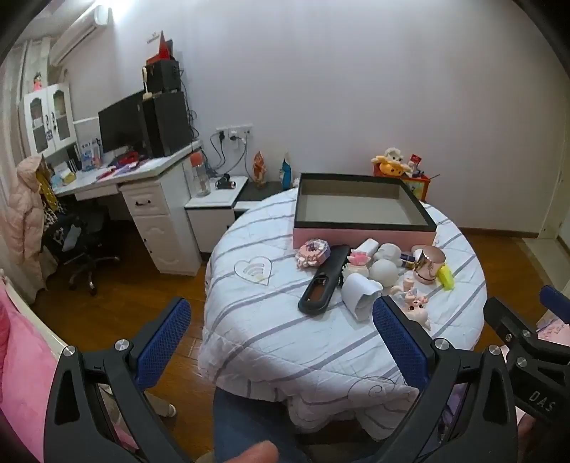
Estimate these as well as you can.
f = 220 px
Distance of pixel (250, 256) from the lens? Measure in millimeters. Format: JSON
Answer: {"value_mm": 393}
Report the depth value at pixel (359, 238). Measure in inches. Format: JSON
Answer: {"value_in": 15.0}
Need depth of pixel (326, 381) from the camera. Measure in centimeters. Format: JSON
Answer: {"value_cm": 21.5}
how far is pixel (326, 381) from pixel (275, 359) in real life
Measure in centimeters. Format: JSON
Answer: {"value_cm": 7.0}
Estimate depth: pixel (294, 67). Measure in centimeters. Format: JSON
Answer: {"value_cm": 101.1}
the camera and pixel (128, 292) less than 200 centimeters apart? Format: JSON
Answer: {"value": true}
